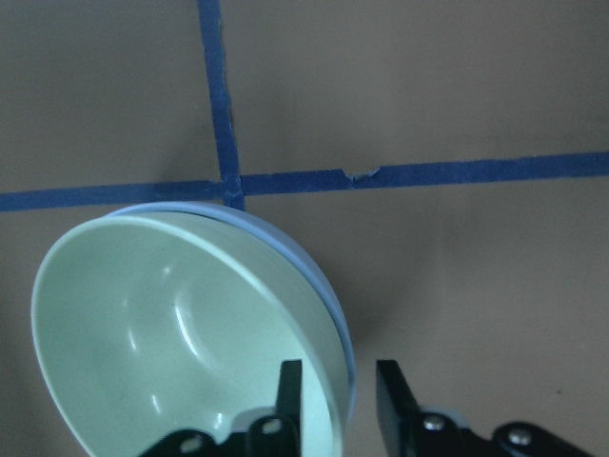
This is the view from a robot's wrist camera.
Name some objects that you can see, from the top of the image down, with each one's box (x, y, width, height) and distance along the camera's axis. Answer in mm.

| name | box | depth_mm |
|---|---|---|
| blue tape | [198, 0, 47, 209] | 194 |
| blue tape | [242, 152, 367, 44] | 184 |
| blue tape | [0, 181, 226, 31] | 224 |
| light green bowl | [32, 212, 317, 245] | 216 |

